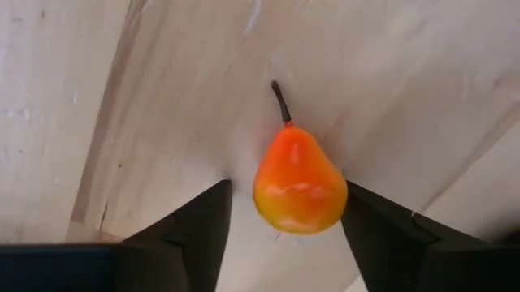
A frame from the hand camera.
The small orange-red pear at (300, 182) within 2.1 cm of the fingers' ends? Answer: No
